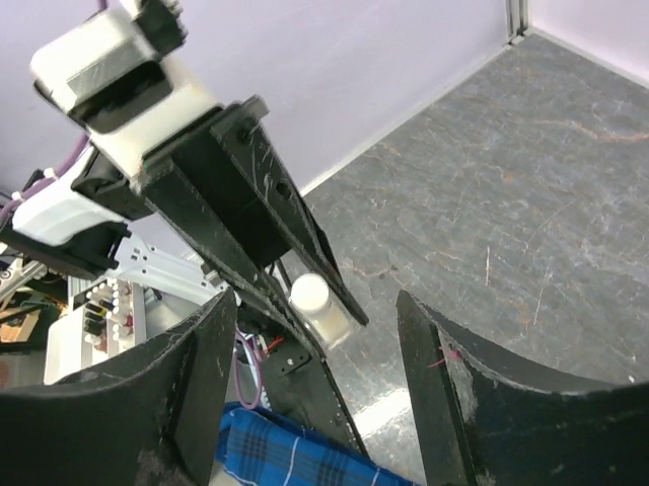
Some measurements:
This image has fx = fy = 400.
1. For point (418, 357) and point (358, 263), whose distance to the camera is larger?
point (358, 263)
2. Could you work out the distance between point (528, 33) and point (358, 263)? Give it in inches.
24.3
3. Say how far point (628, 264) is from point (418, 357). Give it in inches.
23.3
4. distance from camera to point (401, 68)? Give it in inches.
33.3
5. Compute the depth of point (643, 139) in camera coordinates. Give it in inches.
24.5
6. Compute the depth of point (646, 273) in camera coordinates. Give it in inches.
21.1
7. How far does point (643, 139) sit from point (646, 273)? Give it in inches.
9.2
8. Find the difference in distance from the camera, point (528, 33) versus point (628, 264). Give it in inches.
11.2
